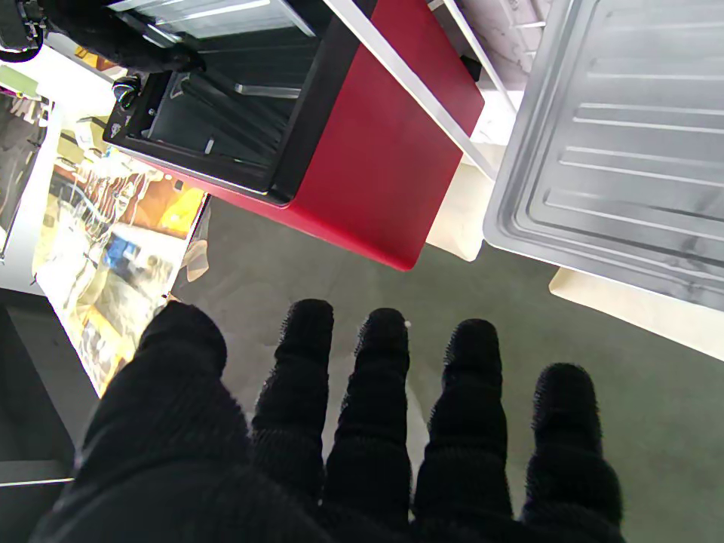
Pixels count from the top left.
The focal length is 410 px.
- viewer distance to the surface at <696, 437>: 47.0 cm
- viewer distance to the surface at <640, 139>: 19.8 cm
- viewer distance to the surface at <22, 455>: 335.9 cm
